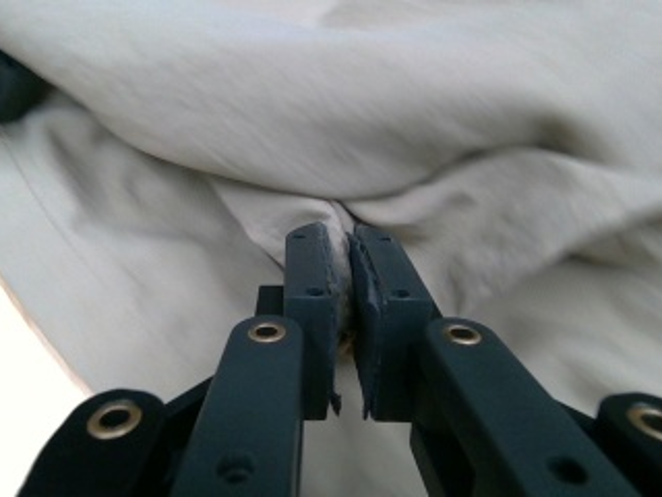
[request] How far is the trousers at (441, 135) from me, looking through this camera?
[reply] 12.1cm.
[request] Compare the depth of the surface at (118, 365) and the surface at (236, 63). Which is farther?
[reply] The surface at (236, 63).
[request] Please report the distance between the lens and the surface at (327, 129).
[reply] 11.5cm.
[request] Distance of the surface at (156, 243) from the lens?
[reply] 10.8cm.
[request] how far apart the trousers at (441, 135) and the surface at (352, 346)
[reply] 6.2cm.
